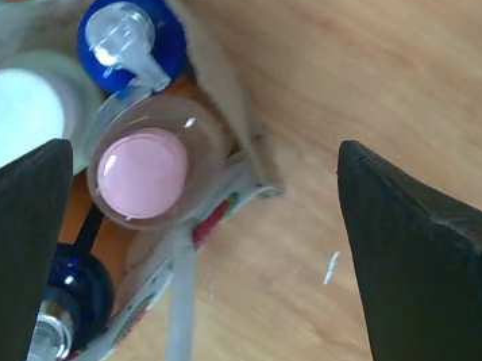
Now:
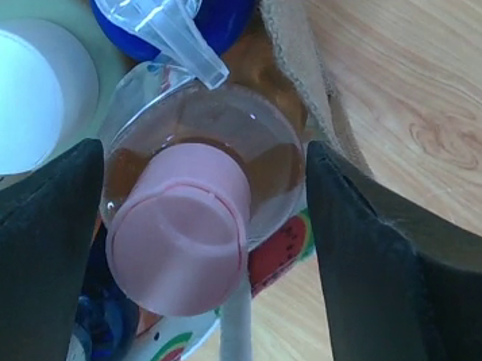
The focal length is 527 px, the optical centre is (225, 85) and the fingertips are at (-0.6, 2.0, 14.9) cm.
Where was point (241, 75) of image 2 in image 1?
[181, 93]
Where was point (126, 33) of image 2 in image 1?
[104, 67]
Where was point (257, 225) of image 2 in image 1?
[189, 185]
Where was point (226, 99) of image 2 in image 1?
[171, 102]
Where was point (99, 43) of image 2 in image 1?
[84, 85]
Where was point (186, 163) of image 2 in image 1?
[145, 132]
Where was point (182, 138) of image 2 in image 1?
[143, 126]
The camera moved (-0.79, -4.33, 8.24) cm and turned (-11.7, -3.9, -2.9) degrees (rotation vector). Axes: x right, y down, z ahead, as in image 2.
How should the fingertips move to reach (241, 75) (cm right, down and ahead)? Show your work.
Same point in image 1: (181, 93)
Lens distortion: small
Without the rotation = (181, 93) rotated by (11.7, 3.9, 2.9) degrees = (219, -17)
Shift in y = -17 - 75 = -92 px
Pixels from centre = -17 - 85 = -102 px
Depth = (focal length * move down - pixels from centre * move ahead) / shift = (527 * (-4.33) - (-102) * 8.24) / (-92) = (-2281.91 - (-840.48)) / (-92) = -1441.43 / (-92) = 15.7 cm
Right of the camera = (x - centre x) * depth / focal length = (241 - 225) * 15.7 / 527 = 0.5 cm
Down from the camera = (y - centre y) * depth / focal length = (75 - 85) * 15.7 / 527 = -0.3 cm
From the fingertips = (right, down, depth) - fingertips = (0.5, -0.3, 15.7) - (-0.6, 2.0, 14.9) = (1.1, -2.3, 0.8) cm
Between the fingers? no
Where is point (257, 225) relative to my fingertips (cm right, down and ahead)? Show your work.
Same point in image 1: (189, 185)
Lens distortion: small
Without the rotation = (189, 185) rotated by (11.7, 3.9, 2.9) degrees = (223, 75)
Shift in y = 75 - 225 = -150 px
Pixels from centre = 75 - 85 = -10 px
Depth = (focal length * move down - pixels from centre * move ahead) / shift = (527 * (-4.33) - (-10) * 8.24) / (-150) = (-2281.91 - (-82.4)) / (-150) = -2199.51 / (-150) = 14.7 cm
Right of the camera = (x - centre x) * depth / focal length = (257 - 225) * 14.7 / 527 = 0.9 cm
Down from the camera = (y - centre y) * depth / focal length = (225 - 85) * 14.7 / 527 = 3.9 cm
From the fingertips = (right, down, depth) - fingertips = (0.9, 3.9, 14.7) - (-0.6, 2.0, 14.9) = (1.5, 1.9, -0.2) cm
Between the fingers? maybe
